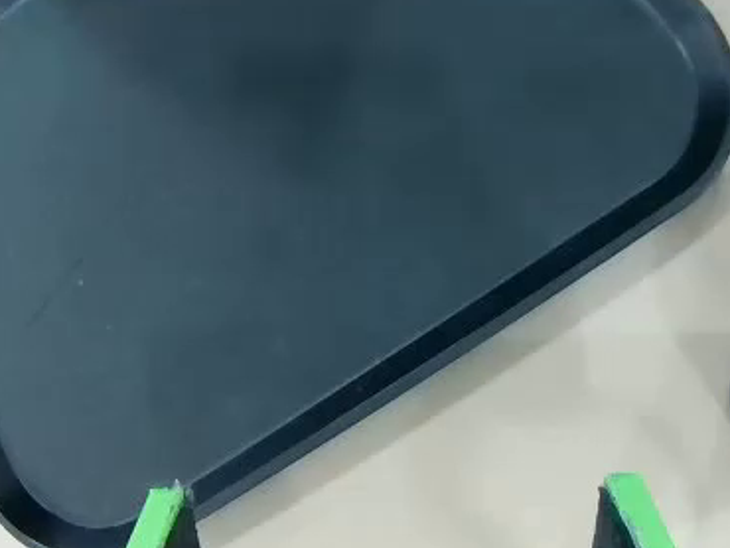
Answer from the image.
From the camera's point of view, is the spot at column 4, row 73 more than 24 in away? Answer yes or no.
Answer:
no
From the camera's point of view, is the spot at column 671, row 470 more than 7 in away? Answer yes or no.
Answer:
yes
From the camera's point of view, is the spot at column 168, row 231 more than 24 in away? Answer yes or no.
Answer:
no
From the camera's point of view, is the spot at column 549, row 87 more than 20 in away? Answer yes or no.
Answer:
no
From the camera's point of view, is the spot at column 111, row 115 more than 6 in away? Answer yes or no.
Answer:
yes
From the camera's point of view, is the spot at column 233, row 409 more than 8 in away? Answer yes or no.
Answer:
yes
